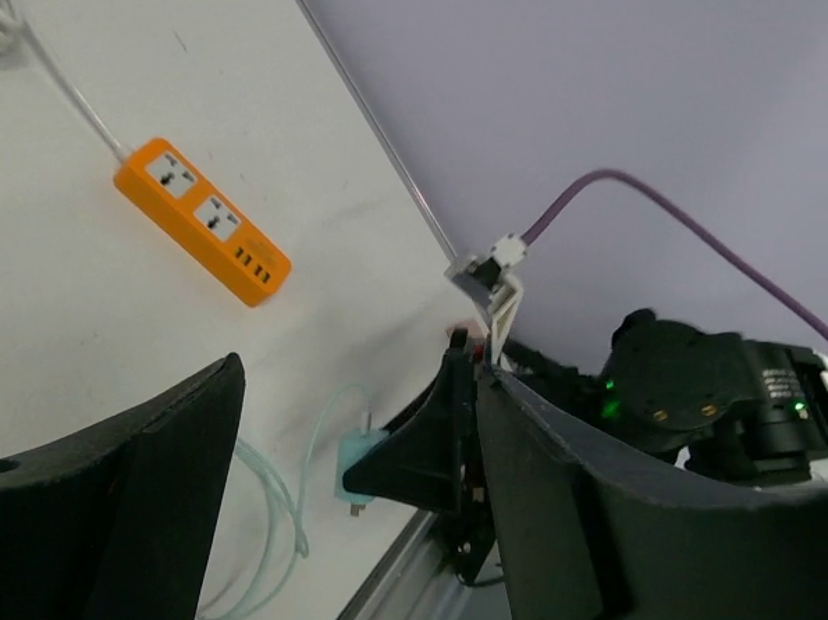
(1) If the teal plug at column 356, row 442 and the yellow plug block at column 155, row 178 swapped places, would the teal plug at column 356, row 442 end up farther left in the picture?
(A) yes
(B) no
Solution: (A)
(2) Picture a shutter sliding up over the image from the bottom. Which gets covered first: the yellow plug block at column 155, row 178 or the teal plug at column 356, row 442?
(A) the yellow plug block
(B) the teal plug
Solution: (B)
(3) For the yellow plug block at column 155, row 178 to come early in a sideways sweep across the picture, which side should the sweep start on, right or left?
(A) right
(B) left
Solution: (B)
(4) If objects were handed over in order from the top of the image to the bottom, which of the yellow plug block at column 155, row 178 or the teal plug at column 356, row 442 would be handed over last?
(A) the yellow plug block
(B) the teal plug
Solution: (B)
